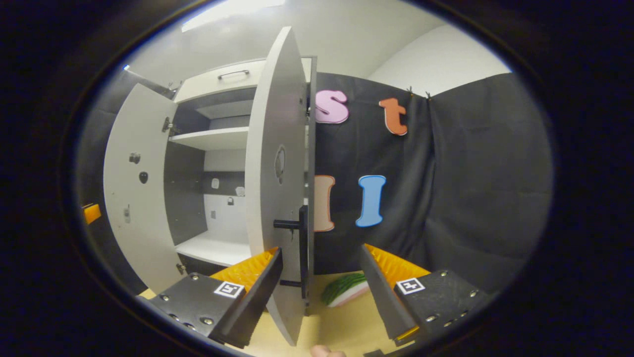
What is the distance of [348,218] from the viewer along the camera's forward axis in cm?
79.5

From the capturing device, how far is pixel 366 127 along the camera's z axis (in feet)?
2.463

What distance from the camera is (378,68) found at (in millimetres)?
1488

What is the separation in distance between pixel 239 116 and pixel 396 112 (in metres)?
0.833

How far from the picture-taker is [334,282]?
2.167 feet

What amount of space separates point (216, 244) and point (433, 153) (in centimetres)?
126.7

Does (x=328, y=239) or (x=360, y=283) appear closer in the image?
(x=360, y=283)

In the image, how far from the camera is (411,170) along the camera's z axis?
78.4 centimetres

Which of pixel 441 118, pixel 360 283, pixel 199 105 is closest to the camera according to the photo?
pixel 199 105

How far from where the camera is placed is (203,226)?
584mm

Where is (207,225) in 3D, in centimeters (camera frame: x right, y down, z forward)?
(-53.6, 24.1, 61.1)

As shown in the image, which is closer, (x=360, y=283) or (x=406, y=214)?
(x=360, y=283)

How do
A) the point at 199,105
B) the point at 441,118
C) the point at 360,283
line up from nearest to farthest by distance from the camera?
the point at 199,105 → the point at 360,283 → the point at 441,118

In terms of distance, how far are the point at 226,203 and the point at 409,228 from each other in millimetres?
1019

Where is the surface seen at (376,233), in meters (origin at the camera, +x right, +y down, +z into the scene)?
(0.337, 0.330, 0.818)

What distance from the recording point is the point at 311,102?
14.02 inches

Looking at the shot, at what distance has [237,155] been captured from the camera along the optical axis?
611mm

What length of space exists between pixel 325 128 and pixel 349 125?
0.416 feet

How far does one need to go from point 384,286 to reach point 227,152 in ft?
2.362

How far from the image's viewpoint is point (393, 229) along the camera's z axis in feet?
2.673

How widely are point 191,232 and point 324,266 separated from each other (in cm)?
74.2

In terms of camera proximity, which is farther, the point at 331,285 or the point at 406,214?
the point at 406,214

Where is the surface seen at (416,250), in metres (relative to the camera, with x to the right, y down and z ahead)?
(0.689, 0.539, 0.851)
